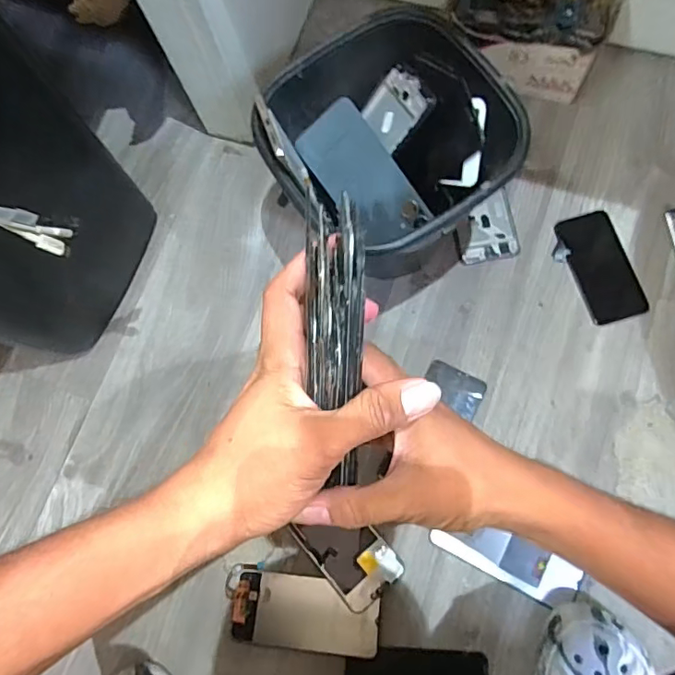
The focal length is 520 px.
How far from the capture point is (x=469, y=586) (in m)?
0.56

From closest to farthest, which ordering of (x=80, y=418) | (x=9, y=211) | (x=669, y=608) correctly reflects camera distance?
(x=669, y=608) < (x=9, y=211) < (x=80, y=418)

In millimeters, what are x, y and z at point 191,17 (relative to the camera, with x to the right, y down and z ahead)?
(-145, -317, 513)

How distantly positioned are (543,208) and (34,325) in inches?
24.32

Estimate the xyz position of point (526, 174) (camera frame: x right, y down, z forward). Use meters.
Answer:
(0.245, -0.211, 0.670)

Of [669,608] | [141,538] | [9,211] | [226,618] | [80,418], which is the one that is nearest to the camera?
[141,538]

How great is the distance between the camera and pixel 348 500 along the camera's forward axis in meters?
0.28

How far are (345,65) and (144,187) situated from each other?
12.72 inches

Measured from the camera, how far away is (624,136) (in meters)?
0.67

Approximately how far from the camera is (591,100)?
2.248ft

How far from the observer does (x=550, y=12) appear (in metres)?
0.64

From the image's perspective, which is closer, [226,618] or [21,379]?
[226,618]

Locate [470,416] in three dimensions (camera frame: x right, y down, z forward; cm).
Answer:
(15.4, 9.1, 59.7)

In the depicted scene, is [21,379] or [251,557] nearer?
[251,557]

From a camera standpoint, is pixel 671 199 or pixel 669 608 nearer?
pixel 669 608

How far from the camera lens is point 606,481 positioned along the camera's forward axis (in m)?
0.57

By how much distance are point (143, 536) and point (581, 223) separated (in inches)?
24.71

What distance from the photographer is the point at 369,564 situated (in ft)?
1.85

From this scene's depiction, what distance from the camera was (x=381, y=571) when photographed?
0.56 m

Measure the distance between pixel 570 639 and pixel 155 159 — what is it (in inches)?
29.51

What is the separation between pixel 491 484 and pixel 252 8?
0.57 meters

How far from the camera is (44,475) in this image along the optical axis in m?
0.61

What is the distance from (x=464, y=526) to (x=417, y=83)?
41.9 centimetres
